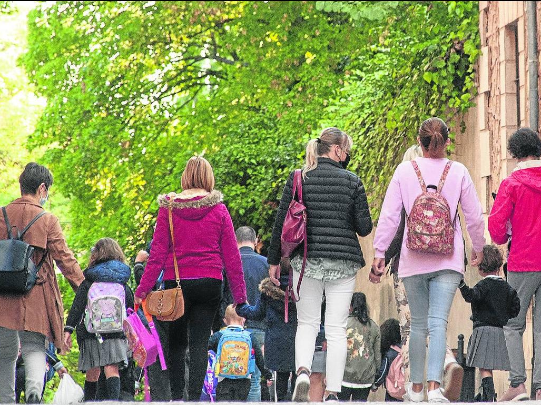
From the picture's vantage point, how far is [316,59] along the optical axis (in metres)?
44.1

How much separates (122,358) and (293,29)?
2464 centimetres

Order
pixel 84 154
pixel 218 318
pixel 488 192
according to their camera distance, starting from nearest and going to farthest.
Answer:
pixel 218 318
pixel 488 192
pixel 84 154

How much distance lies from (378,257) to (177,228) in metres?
1.75

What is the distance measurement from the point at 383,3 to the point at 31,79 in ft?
38.7

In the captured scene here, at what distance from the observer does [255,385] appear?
23.1 m

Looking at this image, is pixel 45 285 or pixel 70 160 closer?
pixel 45 285

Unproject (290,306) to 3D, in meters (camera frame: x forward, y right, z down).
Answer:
(19.89, 0.17, 0.91)

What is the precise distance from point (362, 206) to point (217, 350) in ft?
20.6

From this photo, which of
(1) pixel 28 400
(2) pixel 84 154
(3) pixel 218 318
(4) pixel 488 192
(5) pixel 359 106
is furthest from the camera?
(2) pixel 84 154

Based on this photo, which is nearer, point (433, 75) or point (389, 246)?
point (389, 246)

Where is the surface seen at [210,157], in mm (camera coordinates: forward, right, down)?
(45416, -1183, -895)

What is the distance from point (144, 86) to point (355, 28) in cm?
500

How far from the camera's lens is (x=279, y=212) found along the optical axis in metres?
16.7

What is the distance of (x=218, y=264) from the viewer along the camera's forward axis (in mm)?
17097

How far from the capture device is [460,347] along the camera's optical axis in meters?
26.2

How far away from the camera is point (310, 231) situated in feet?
54.0

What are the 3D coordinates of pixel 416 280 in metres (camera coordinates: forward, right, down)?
(15.99, 1.02, 0.54)

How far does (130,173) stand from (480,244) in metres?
30.2

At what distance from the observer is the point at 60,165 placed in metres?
48.6

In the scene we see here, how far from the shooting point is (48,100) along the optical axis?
161 ft

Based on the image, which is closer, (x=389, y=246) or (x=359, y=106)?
(x=389, y=246)

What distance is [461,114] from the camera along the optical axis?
32512mm
